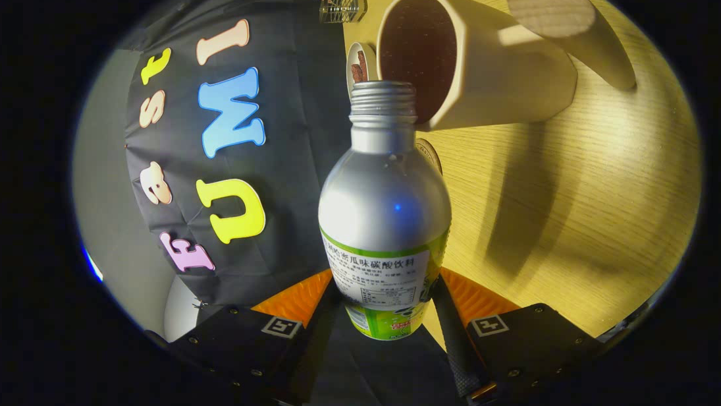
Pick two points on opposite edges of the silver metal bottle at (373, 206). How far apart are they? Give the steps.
Real span ~ 5.9 cm
Opposite edges: (321, 194), (450, 225)
Apparent span = sqrt((450 - 321)**2 + (225 - 194)**2) = 133 px
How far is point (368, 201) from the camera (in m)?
0.08
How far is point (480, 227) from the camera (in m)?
0.25
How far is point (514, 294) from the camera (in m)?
0.20
